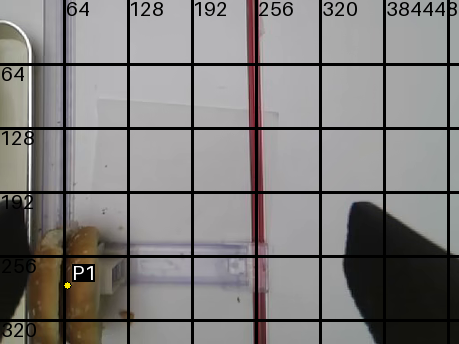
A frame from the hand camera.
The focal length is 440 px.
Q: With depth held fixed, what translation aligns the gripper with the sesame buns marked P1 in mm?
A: left by 80 and down by 142
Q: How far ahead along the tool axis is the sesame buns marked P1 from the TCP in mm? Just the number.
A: 136
